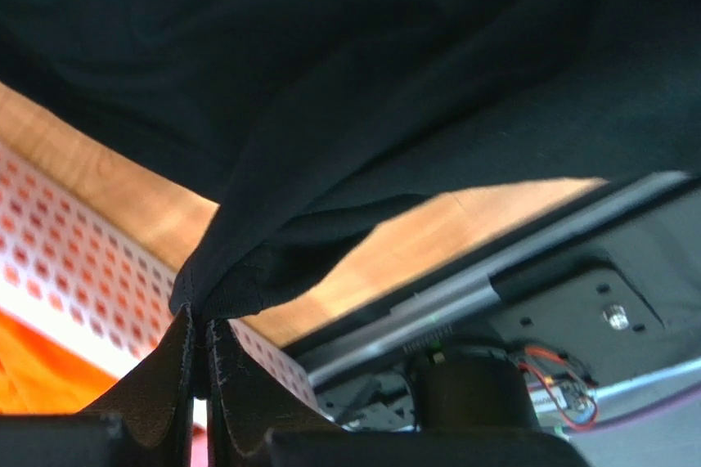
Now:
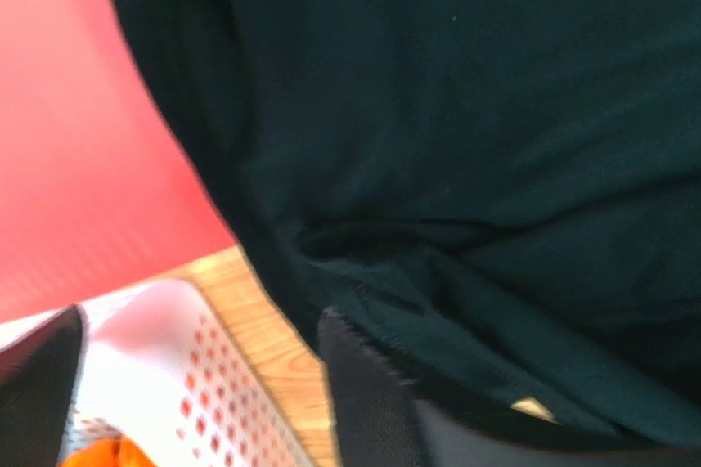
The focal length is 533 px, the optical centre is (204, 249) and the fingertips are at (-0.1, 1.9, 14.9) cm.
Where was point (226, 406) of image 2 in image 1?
[12, 212]
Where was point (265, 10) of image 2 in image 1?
out of view
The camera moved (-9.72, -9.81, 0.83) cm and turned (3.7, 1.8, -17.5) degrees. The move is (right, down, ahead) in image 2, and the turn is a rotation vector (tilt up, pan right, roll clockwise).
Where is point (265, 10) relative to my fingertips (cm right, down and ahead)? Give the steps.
Same point in image 1: out of view, so can't triangulate
Depth by eye ≈ 16.7 cm
Right of the camera = (x − centre x) × depth ÷ focal length = (265 − 204) × 16.7 ÷ 533 = 1.9 cm
Down from the camera = (y − centre y) × depth ÷ focal length = (10 − 249) × 16.7 ÷ 533 = -7.5 cm
Offset = (right, down, depth) − fingertips = (1.9, -7.5, 16.7) − (-0.1, 1.9, 14.9) = (2.0, -9.4, 1.8) cm
If I closed now, would that point be between the fingertips? no
